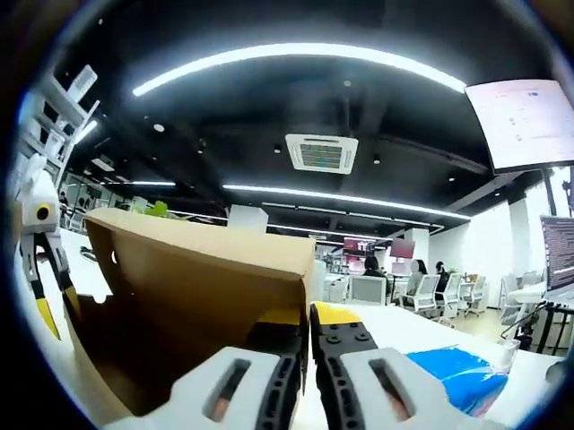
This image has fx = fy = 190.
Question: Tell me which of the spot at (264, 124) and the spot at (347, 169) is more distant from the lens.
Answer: the spot at (347, 169)

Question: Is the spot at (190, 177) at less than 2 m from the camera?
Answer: no

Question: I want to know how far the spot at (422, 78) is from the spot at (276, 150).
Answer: ~2.37 m

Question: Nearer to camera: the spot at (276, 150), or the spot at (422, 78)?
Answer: the spot at (422, 78)

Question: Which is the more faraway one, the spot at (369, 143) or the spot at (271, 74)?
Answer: the spot at (369, 143)

